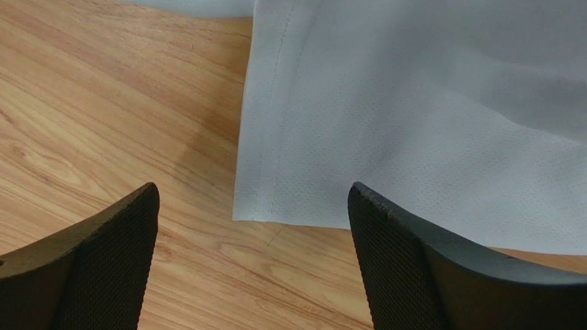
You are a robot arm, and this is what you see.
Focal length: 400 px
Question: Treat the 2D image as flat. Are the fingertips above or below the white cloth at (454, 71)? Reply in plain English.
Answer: The fingertips appear below the white cloth at (454, 71) in the 2D image.

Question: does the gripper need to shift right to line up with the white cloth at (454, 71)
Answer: Yes

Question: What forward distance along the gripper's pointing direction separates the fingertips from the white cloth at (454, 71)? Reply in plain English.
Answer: 2.5 centimetres forward.

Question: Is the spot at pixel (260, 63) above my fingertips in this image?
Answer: Yes.

